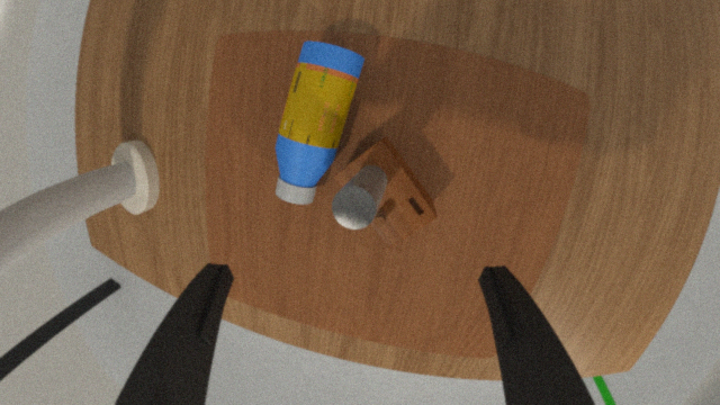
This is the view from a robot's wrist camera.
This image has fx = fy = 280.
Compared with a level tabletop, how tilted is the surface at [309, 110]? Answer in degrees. 9
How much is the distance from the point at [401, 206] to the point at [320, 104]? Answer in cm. 8.3
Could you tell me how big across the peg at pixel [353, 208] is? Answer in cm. 2.0
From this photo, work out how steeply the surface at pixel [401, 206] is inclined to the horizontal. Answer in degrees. 0
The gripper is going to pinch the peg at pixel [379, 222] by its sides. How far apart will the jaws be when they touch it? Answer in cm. 0.7
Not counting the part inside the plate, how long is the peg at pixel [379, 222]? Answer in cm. 1.4
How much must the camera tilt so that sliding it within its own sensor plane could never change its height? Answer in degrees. 20
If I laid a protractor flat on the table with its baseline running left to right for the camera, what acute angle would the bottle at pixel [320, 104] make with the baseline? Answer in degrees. 73
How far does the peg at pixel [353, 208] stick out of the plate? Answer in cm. 5.8
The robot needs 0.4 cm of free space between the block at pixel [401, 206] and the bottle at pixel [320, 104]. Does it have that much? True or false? True.
